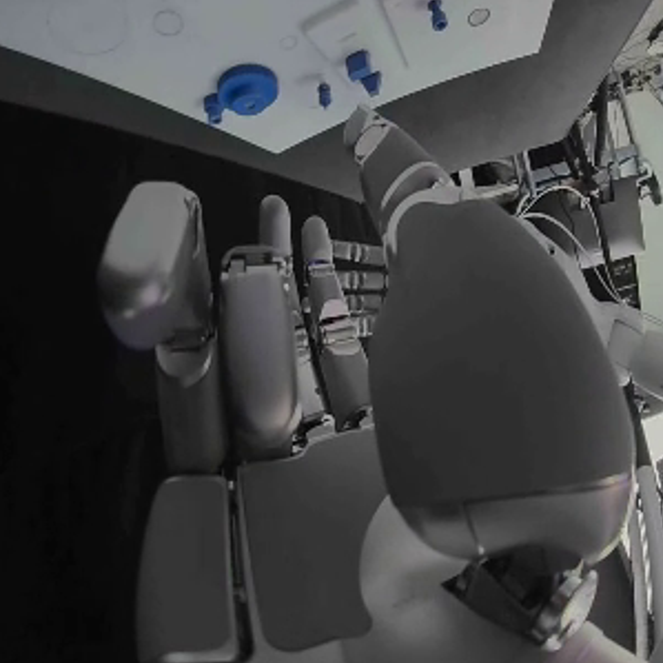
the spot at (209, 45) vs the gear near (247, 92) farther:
the gear near (247, 92)
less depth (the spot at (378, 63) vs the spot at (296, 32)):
the spot at (296, 32)
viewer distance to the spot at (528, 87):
0.305 metres
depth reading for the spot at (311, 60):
0.226 metres
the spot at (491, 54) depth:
0.229 metres
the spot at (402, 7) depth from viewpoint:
0.168 metres
